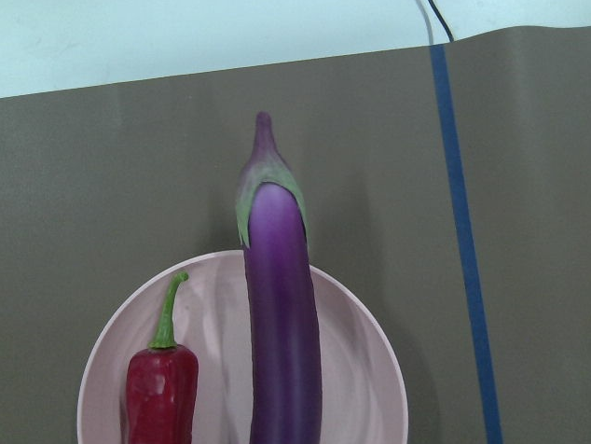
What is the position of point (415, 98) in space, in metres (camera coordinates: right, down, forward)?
(0.085, -0.087, 0.306)

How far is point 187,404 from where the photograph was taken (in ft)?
0.86

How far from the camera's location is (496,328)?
0.28 meters

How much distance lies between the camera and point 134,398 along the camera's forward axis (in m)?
0.26

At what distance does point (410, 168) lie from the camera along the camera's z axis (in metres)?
0.30

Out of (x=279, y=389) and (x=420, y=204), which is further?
(x=420, y=204)

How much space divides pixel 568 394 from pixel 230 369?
0.724 feet

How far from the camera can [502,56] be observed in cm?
30.7

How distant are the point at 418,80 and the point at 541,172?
10.5 cm

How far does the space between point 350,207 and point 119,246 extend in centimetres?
16.2

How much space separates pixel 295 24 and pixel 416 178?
0.17m

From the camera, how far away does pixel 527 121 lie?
0.30 meters

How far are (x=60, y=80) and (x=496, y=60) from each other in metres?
0.35

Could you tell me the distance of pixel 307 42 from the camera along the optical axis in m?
0.36

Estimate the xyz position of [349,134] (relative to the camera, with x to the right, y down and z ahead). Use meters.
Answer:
(0.038, -0.061, 0.304)

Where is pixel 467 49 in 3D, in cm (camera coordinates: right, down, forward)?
(12.3, -12.3, 30.9)

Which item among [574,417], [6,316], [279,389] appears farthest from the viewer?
[6,316]

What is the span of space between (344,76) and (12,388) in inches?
12.38

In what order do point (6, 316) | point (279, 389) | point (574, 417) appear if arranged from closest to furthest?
point (279, 389), point (574, 417), point (6, 316)

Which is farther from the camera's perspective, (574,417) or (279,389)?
(574,417)

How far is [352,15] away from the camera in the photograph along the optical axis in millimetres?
362

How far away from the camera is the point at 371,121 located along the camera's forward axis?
0.30 meters

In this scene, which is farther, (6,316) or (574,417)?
(6,316)
